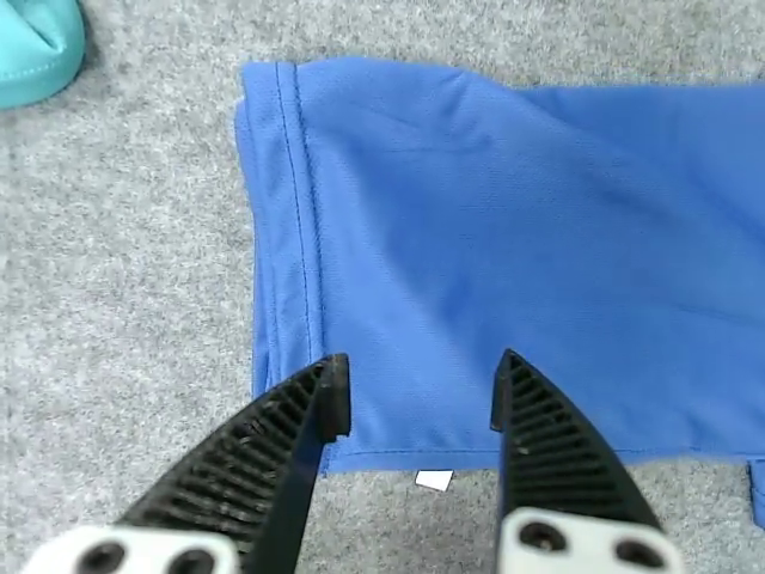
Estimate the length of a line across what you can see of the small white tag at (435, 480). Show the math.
Actual size ≈ 1.4 cm
Edge pixels: (415, 480), (450, 480)
Size in pixels = 450 − 415 = 35 px
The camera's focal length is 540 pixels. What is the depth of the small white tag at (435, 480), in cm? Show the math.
Distance = focal length × actual size ÷ size in pixels = 540 × 1.4 ÷ 35 = 21.6 cm
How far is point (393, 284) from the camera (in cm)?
21.0
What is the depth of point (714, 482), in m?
0.231
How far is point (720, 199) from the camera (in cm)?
21.2
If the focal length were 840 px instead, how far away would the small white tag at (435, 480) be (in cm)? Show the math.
Distance = focal length × actual size ÷ size in pixels = 840 × 1.4 ÷ 35 = 33.6 cm
